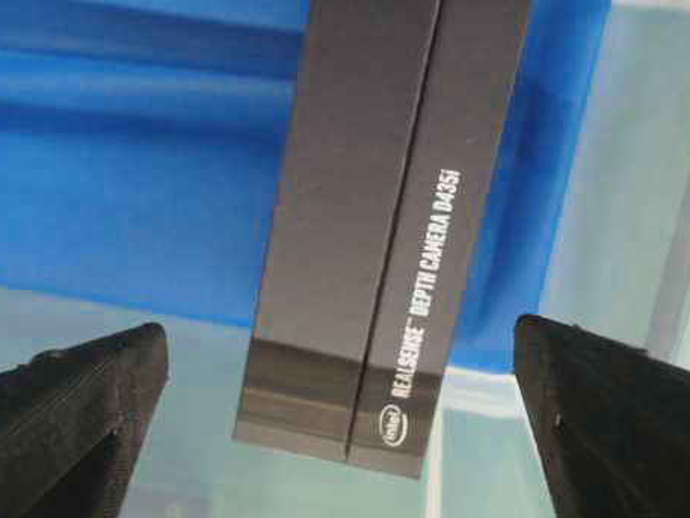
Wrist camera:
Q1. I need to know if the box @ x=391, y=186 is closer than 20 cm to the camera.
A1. no

